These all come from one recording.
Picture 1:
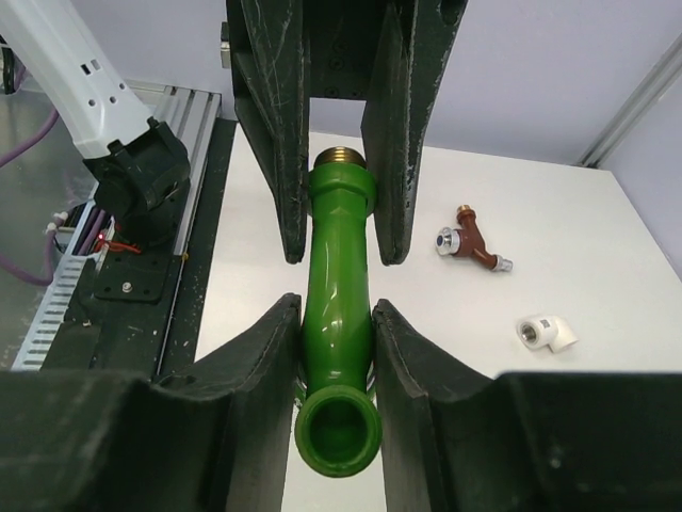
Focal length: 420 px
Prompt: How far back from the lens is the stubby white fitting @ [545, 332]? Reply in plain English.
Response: Estimated at 0.490 m.

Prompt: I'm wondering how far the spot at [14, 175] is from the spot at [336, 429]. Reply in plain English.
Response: Around 0.614 m.

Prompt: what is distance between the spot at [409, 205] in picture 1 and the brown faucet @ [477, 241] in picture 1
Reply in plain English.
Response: Roughly 0.457 m in a straight line.

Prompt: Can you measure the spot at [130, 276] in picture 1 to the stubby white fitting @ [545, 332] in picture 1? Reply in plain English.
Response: It comes to 0.480 m.

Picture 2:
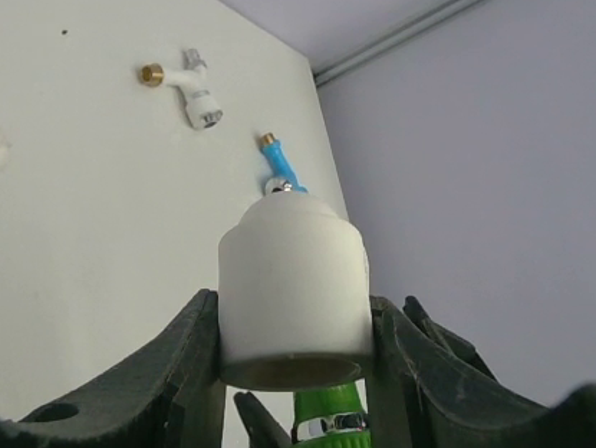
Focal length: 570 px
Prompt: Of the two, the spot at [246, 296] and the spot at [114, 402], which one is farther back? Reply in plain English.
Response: Looks like the spot at [246, 296].

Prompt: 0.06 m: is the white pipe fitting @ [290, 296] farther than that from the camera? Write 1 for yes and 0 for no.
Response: 1

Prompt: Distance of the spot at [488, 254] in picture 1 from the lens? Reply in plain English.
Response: About 0.563 m from the camera.

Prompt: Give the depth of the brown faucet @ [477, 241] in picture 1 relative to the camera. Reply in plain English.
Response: The brown faucet @ [477, 241] in picture 1 sits about 0.566 m away.

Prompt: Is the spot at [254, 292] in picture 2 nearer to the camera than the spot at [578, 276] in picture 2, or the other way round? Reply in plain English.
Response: The closer one is the spot at [254, 292] in picture 2.

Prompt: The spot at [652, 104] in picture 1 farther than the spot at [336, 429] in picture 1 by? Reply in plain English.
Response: by 0.605 m

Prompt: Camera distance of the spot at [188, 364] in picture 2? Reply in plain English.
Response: Looks like 0.095 m.

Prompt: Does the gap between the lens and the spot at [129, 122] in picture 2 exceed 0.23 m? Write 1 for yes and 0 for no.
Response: 1

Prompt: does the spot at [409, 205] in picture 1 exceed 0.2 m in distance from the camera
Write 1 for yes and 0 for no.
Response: 0

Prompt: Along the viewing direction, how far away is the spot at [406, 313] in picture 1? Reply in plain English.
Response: The spot at [406, 313] in picture 1 sits about 0.509 m away.

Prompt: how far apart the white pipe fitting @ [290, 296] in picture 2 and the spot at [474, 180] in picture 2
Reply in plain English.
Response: Somewhere around 0.831 m.

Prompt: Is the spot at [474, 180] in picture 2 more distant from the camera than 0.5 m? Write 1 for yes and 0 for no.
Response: 1

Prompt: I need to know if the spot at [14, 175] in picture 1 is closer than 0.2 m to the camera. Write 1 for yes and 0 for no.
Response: 0

